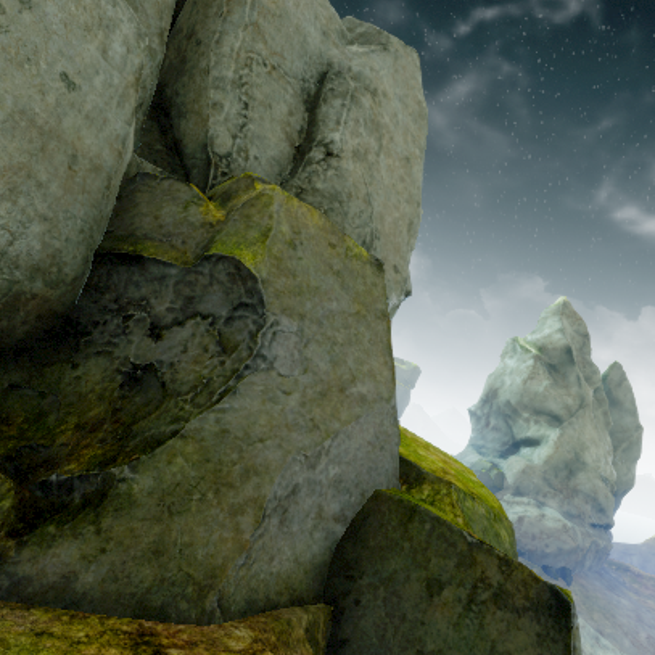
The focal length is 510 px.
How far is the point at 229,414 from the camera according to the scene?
288 inches

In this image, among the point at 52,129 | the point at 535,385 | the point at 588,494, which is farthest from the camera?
the point at 535,385

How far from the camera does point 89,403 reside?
7.54m

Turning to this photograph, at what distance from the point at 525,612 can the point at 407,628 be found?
5.65 feet

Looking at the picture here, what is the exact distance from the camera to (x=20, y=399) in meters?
7.45

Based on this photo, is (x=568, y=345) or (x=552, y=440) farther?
(x=568, y=345)

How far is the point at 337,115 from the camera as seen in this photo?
44.2 feet

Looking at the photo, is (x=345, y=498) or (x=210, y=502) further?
(x=345, y=498)

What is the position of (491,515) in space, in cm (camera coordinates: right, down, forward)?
(321, 365, 963)

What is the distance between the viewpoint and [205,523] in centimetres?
647

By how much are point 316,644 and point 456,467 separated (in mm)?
5598

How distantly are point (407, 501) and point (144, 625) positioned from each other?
4218 mm

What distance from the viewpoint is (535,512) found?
43.2 metres

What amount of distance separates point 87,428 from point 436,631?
5.49 meters

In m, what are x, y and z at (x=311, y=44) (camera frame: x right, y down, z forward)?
(-0.34, -7.42, 13.73)

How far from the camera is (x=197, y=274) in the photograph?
8270 millimetres

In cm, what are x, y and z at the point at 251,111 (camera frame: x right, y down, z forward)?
(-168, -502, 1234)

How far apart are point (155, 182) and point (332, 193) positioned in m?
5.21

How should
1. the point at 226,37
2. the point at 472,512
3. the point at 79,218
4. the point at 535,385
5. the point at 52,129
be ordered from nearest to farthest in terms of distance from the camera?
the point at 52,129 < the point at 79,218 < the point at 472,512 < the point at 226,37 < the point at 535,385

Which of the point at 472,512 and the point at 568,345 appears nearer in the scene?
the point at 472,512

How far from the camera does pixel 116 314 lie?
27.2 ft

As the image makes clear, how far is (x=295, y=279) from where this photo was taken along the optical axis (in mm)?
8605

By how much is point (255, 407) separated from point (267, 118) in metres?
8.05
